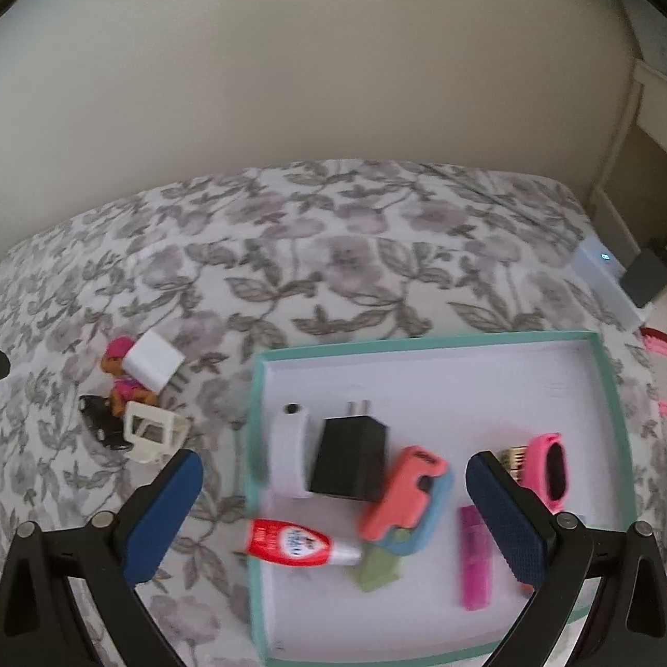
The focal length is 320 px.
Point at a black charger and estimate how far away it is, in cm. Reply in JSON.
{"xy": [350, 463], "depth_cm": 18.9}
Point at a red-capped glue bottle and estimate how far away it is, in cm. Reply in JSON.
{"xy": [295, 543], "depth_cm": 16.3}
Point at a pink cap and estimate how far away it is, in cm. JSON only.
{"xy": [118, 346], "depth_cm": 24.3}
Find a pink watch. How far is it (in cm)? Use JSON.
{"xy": [550, 473], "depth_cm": 18.3}
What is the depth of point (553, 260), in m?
0.279
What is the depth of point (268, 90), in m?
0.317
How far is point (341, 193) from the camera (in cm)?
34.6
